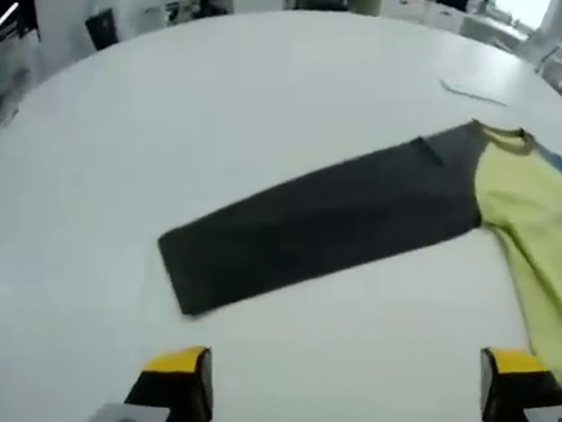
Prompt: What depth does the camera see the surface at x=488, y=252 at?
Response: 8.5 inches

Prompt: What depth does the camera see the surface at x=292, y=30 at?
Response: 24.6 inches

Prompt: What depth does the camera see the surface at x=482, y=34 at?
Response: 76.3 inches

